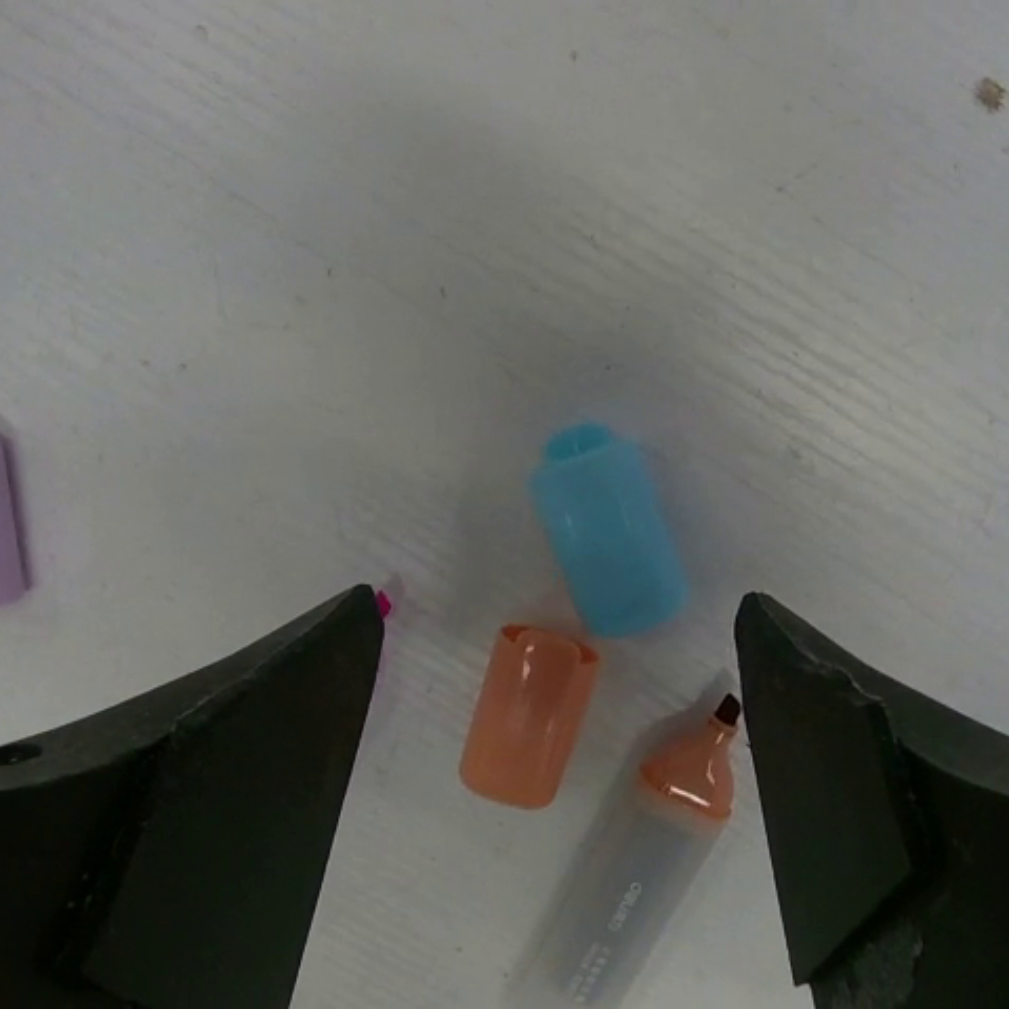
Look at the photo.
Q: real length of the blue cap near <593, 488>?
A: roughly 4.6 centimeters
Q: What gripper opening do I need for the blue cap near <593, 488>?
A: roughly 2.3 centimeters
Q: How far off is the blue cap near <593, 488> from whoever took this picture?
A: roughly 16.7 centimeters
